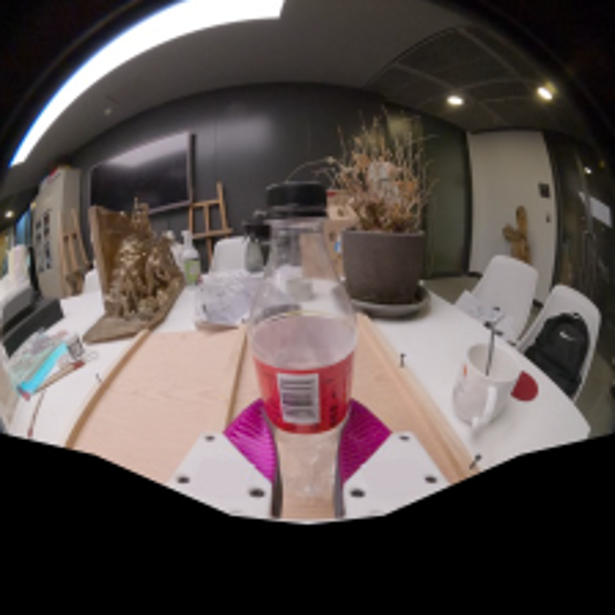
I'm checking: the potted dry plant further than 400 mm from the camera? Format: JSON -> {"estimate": true}
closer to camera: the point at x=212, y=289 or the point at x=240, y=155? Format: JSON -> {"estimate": "point at x=212, y=289"}
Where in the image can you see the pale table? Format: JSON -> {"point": [440, 344]}
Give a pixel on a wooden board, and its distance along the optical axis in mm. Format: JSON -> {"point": [166, 385], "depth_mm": 338}
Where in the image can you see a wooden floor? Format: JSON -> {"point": null}
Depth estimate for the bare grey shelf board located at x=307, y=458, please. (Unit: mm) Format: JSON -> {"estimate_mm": null}
